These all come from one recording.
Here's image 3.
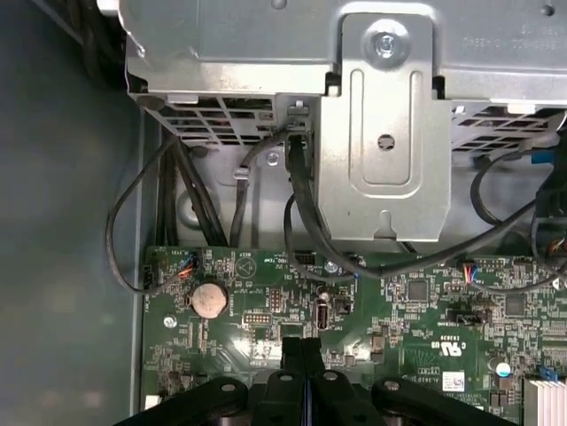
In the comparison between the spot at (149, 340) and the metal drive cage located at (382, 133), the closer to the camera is the metal drive cage located at (382, 133).
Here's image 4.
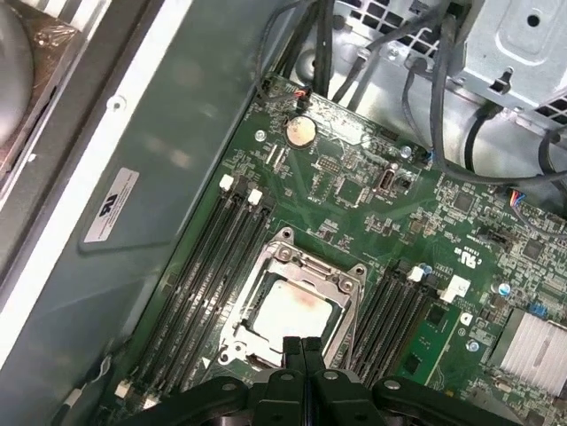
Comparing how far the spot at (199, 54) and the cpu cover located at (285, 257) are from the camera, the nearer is the spot at (199, 54).
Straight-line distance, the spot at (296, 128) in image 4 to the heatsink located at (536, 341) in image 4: 0.212 m.
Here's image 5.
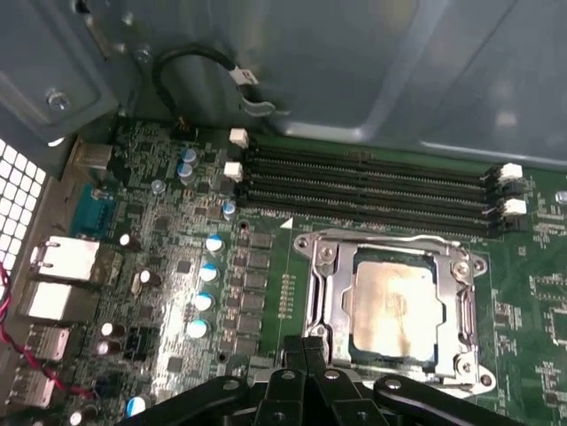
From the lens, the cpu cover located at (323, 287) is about 0.173 m away.
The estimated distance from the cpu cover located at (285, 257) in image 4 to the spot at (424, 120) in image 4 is 0.143 m.
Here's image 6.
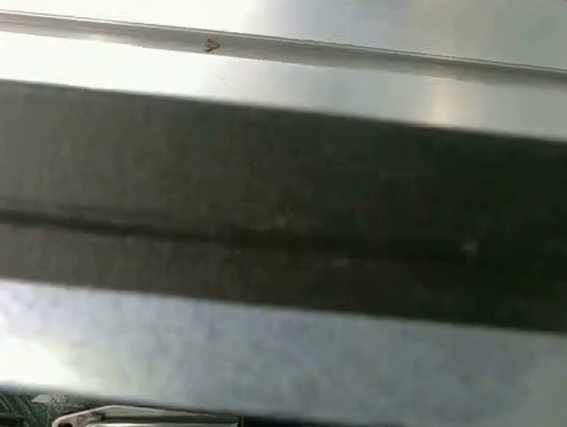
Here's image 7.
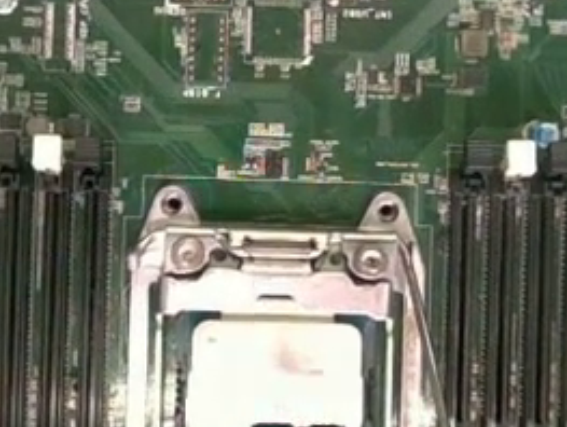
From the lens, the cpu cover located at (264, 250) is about 0.217 m away.
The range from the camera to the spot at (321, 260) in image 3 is 0.208 m.
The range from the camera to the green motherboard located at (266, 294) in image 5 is 0.176 m.
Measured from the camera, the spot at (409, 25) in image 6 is 0.221 m away.
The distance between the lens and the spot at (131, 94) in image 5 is 0.162 m.
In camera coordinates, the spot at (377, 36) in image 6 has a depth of 0.219 m.
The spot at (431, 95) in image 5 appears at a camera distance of 0.163 m.
